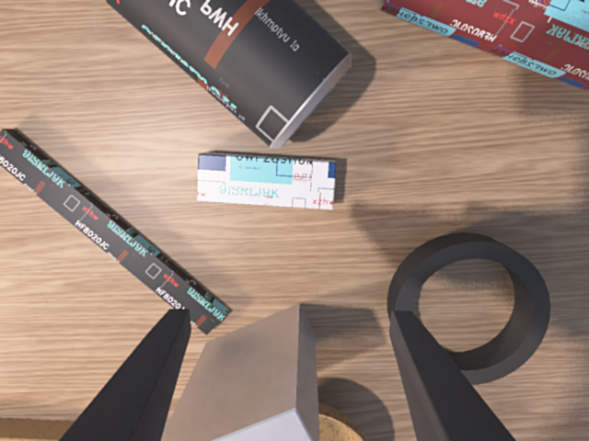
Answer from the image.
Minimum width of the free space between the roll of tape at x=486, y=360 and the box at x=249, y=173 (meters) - 0.06 metres
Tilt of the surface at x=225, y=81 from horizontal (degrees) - 40°
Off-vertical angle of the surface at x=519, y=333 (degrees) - 0°
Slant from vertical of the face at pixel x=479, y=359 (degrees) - 0°
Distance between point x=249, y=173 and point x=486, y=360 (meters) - 0.20 metres
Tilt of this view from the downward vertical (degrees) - 12°
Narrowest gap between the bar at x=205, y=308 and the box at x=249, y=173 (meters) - 0.05 metres
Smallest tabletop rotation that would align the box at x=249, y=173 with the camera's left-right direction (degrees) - 4°
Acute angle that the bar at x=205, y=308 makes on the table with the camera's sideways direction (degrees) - 42°
